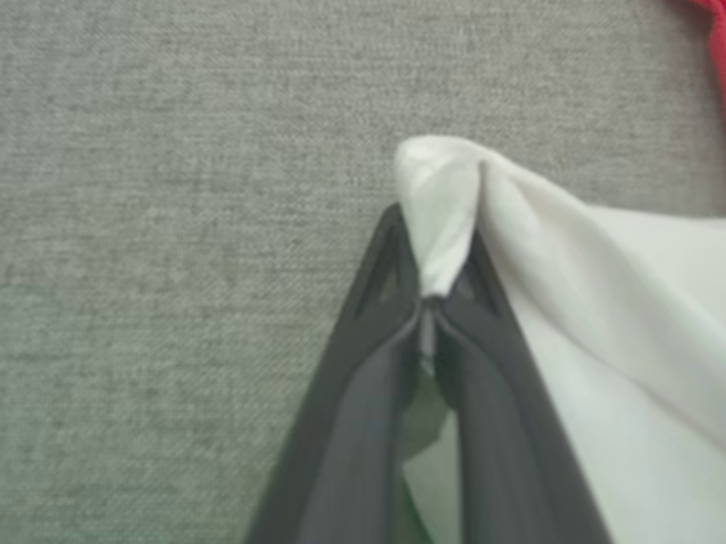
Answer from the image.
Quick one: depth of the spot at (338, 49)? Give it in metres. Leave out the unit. 0.12
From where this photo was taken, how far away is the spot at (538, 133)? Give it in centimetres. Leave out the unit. 11
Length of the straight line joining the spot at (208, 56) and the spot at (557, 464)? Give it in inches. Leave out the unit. 4
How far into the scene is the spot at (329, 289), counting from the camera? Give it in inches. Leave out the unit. 4
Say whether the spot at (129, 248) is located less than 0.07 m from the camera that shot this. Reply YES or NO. NO
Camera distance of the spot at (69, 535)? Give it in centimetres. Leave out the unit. 9
